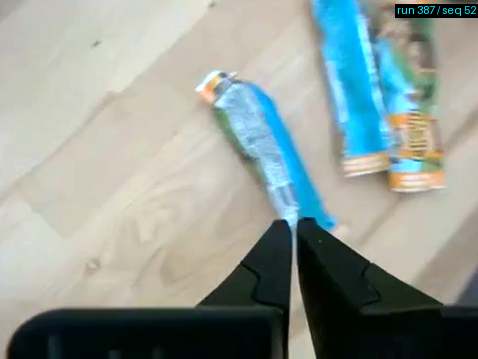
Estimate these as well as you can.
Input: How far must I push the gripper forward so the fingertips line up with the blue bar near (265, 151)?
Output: 12.1 cm
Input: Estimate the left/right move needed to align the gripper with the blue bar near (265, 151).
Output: left by 0.5 cm
